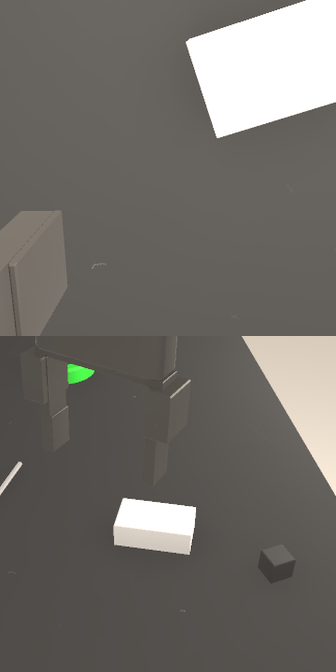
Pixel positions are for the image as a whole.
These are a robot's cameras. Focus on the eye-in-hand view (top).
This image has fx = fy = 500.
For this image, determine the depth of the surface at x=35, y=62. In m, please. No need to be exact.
I'd estimate 0.23 m.
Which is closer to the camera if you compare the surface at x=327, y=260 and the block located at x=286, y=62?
I'd say the block located at x=286, y=62.
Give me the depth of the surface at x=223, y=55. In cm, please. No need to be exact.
Somewhere near 19 cm.
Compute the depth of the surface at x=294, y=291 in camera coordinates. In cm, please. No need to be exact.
Roughly 25 cm from the viewpoint.
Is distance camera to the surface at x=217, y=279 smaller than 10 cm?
No
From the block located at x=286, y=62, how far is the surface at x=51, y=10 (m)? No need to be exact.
0.10 m
